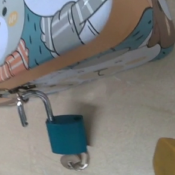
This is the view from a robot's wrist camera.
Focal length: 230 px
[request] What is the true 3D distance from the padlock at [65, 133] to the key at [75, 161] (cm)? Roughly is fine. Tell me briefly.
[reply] My estimate is 3 cm.
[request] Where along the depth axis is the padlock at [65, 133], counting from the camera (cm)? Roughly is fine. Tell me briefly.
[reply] Close to 15 cm.
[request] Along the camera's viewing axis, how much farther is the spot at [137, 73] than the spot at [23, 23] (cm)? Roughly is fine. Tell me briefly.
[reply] Something like 5 cm.
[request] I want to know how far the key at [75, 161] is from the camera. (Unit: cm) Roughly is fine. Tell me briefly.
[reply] 17 cm or so.
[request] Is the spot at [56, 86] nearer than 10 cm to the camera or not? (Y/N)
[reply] N.
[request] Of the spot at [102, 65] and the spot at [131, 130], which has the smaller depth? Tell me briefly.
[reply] The nearer one is the spot at [102, 65].
